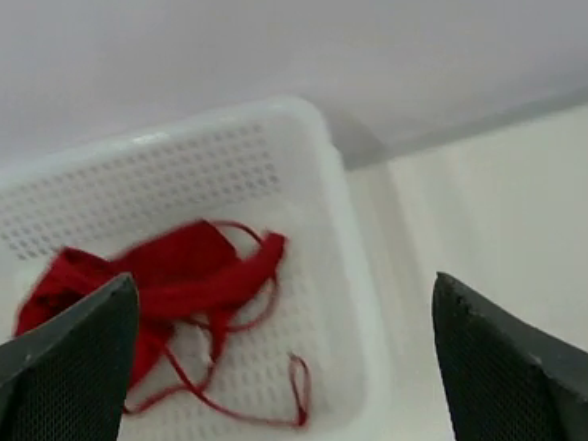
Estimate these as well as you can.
From the camera's view, which side of the red bra at 157,282, left or right, is farther from the gripper?
Left
Taking x to grow rightward, would the offset dx = x_centre - x_object for the red bra at 157,282 be positive or negative?
Positive
